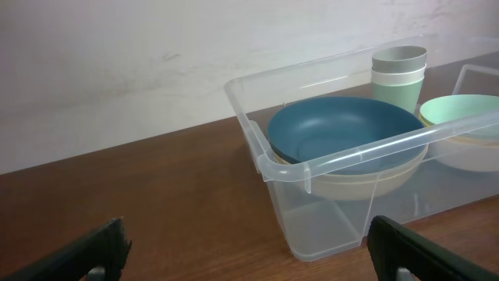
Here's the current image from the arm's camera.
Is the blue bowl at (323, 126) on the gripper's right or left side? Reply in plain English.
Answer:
Relative to my fingers, the blue bowl at (323, 126) is on my right.
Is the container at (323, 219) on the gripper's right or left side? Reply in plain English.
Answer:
Relative to my fingers, the container at (323, 219) is on my right.
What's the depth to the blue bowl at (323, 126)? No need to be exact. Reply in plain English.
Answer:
The photo places the blue bowl at (323, 126) at a depth of 42 centimetres.
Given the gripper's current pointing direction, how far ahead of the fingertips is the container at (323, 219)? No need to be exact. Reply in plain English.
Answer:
The remaining forward travel before the fingers are even with the container at (323, 219) is 11 centimetres.
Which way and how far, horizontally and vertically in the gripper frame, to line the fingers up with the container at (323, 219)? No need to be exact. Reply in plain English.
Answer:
To line the gripper up with the container at (323, 219) in its own frame, it should move 7 centimetres right and 10 centimetres down.
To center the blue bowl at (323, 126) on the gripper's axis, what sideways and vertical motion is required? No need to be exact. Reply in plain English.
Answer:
The sideways and vertical offset from the gripper's axis to the blue bowl at (323, 126) is 12 centimetres right and 9 centimetres down.
